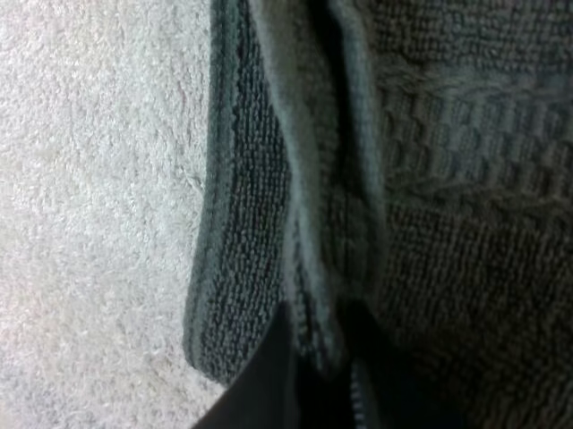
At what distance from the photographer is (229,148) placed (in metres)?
0.15

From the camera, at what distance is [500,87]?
0.363ft

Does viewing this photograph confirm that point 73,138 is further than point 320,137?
Yes

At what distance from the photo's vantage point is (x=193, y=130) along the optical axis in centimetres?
17.3

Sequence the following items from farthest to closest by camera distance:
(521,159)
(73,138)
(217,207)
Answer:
1. (73,138)
2. (217,207)
3. (521,159)

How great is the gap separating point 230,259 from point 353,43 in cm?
6.4

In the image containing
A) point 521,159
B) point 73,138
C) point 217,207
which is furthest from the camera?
point 73,138

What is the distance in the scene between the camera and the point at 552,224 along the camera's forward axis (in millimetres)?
107

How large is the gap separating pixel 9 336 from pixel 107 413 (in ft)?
0.24

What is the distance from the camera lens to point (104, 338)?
0.701ft

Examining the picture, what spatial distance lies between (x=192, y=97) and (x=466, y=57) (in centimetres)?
8.6

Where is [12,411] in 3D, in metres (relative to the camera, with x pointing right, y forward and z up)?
(-0.133, 0.261, -0.090)

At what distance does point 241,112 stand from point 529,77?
69 mm

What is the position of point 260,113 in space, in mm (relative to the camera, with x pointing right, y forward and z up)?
(-8, 141, 28)

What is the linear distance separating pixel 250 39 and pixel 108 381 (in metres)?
0.15

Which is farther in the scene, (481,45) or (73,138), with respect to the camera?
(73,138)

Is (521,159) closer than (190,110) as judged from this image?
Yes

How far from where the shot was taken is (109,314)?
0.688 ft

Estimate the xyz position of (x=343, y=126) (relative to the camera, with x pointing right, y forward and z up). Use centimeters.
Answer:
(1.1, 12.3, 2.2)

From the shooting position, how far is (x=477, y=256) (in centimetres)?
11.4

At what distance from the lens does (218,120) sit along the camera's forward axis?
0.482ft

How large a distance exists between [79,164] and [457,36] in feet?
0.48

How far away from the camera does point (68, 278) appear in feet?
0.73
